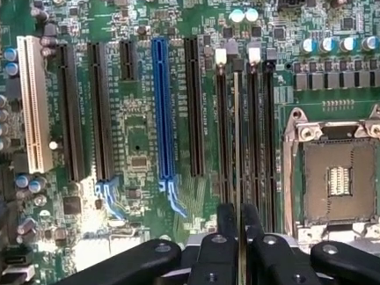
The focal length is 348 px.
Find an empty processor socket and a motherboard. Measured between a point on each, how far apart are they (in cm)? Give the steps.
Empty processor socket: pixel (341, 178), depth ≈ 23.6 cm
Motherboard: pixel (141, 142), depth ≈ 23.3 cm
Difference in the image plane ≈ 13.9 cm
Depth difference = 23.6 - 23.3 = 0.3 cm
Total distance = √(difference in the image plane² + depth difference²) = √(13.9² + 0.3²) = 13.9 cm
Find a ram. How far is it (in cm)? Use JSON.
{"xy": [238, 160], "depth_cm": 23.1}
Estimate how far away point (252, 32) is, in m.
0.23
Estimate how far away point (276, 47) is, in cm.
22.9
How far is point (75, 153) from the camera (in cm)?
22.3
